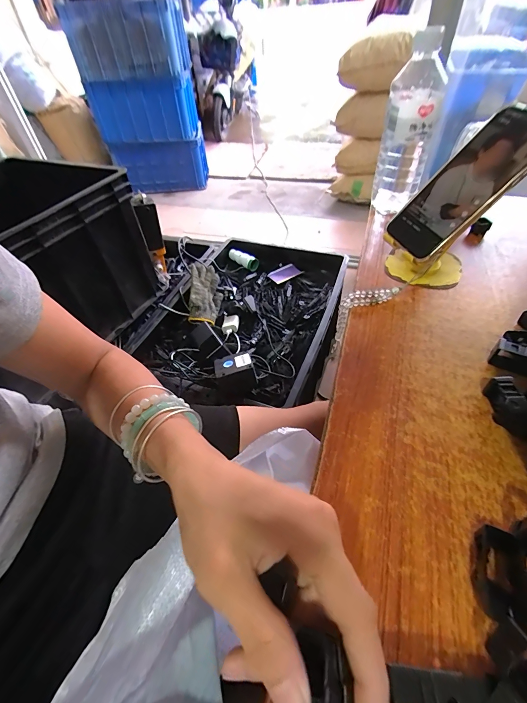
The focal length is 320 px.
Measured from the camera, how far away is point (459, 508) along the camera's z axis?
22.9 cm

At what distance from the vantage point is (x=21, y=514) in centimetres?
25.3

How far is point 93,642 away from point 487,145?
57.2 cm

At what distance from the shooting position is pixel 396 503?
234 mm

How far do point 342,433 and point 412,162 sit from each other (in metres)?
0.431

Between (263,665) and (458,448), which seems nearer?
(263,665)

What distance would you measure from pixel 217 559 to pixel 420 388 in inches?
9.36

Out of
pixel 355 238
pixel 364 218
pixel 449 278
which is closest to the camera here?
pixel 449 278

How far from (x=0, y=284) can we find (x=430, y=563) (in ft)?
1.114

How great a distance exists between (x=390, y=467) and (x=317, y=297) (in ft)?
2.354

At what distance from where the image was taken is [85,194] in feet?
2.031

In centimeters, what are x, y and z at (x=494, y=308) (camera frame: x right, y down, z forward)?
(26.1, -4.8, 36.3)

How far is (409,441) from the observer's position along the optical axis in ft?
0.870

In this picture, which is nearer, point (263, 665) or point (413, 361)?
point (263, 665)

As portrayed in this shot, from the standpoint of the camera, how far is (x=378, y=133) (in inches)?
61.37

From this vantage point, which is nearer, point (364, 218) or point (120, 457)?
point (120, 457)

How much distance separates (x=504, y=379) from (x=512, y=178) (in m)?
0.202

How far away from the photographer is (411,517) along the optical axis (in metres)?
0.227

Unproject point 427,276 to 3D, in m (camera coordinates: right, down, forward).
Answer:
(0.209, -0.096, 0.409)

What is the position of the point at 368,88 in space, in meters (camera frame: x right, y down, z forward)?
(0.470, -1.177, 1.437)

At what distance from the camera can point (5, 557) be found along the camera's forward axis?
238mm

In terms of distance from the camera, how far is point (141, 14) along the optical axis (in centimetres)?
163.2

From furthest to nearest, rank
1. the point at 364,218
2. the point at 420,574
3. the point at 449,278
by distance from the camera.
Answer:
the point at 364,218, the point at 449,278, the point at 420,574
